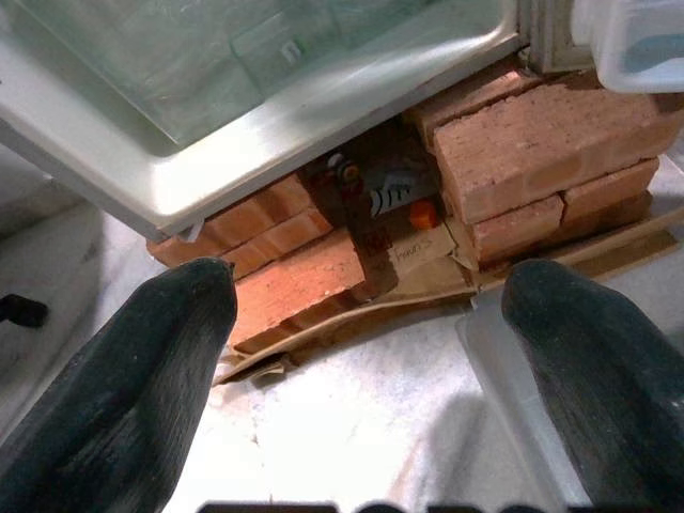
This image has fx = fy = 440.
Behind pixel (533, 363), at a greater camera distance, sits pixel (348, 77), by 37 centimetres.
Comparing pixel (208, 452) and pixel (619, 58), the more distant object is pixel (208, 452).
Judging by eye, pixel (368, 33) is 47 centimetres from the camera.
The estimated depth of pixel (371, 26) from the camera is 46 centimetres.
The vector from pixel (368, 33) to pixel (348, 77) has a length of 6 centimetres.
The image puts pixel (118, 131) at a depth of 45 centimetres.
